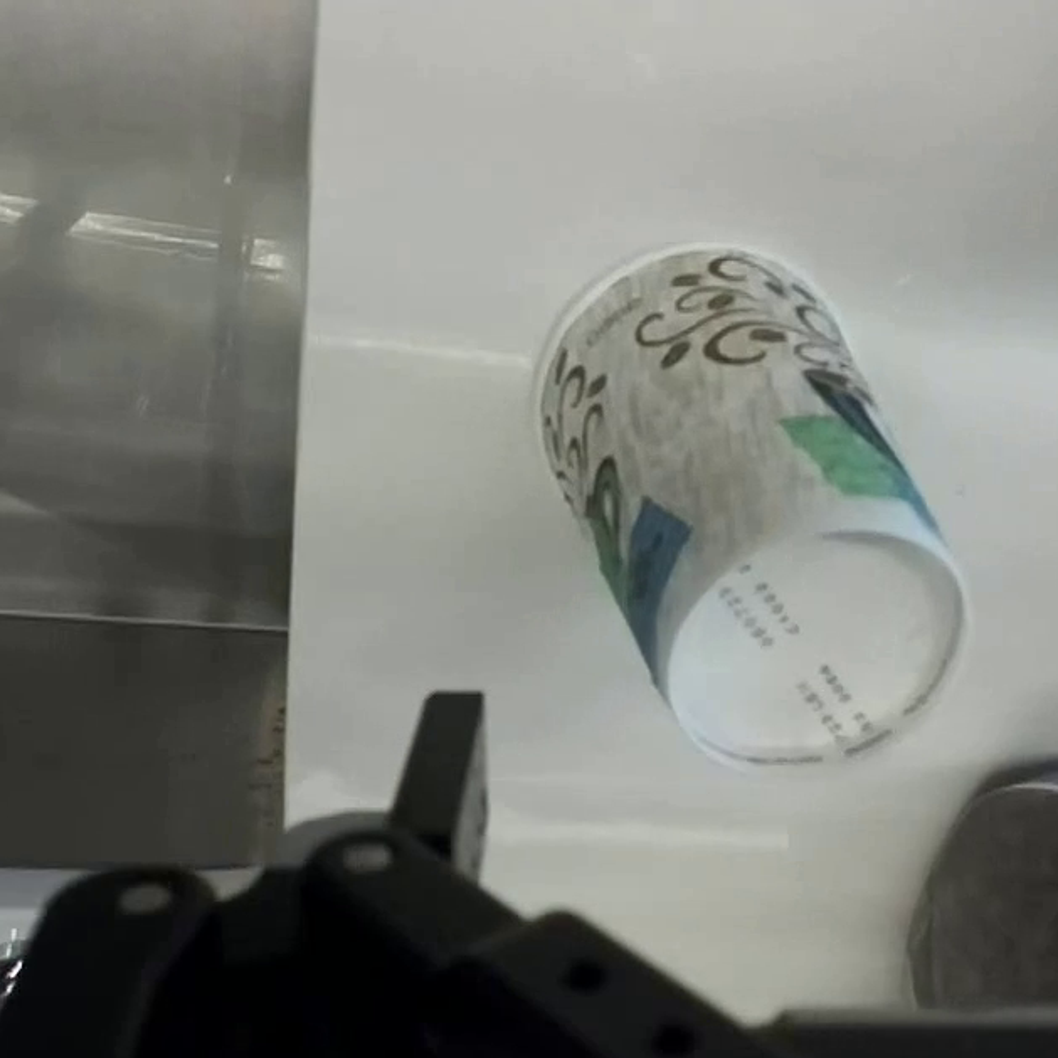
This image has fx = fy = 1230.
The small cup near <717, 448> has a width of 6.5 cm.
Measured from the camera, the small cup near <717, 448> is 24.4 cm away.
